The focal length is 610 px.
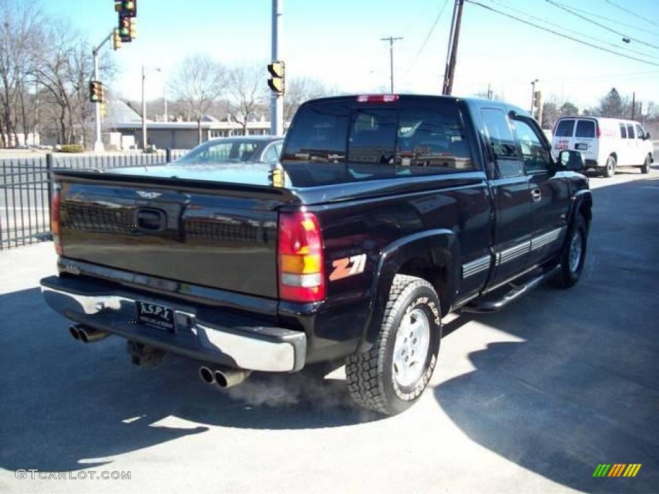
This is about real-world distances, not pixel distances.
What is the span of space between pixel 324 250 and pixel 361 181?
0.59m

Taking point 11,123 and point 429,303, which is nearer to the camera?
point 429,303

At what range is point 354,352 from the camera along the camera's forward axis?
3.37 metres

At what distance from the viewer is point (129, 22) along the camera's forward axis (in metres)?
19.1

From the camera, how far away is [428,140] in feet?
15.8

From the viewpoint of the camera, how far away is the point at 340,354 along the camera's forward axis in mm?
3266

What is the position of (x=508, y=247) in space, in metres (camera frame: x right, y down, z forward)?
(1.45, 0.01, 4.98)

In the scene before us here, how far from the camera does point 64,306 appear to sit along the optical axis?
3.75 meters

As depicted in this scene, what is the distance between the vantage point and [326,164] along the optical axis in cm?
503

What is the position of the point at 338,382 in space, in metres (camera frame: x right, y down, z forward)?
(0.07, 0.96, 4.33)

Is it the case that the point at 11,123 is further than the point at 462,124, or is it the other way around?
the point at 11,123

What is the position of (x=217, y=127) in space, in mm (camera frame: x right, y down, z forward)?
(-14647, -15570, 79875)

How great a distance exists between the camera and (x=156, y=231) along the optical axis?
341cm

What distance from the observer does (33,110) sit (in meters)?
69.4

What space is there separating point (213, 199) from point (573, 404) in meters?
2.68

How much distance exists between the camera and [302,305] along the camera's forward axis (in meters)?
3.00

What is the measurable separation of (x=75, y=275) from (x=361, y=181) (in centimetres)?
197

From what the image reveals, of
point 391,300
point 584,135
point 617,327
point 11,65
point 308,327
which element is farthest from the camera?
point 11,65

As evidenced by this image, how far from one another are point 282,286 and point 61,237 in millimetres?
1834

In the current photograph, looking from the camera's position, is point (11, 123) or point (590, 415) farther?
point (11, 123)

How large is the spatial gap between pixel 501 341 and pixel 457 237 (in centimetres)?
150

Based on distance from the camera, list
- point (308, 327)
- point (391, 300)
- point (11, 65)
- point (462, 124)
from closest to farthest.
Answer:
point (308, 327), point (391, 300), point (462, 124), point (11, 65)

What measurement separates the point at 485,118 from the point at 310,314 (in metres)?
2.68
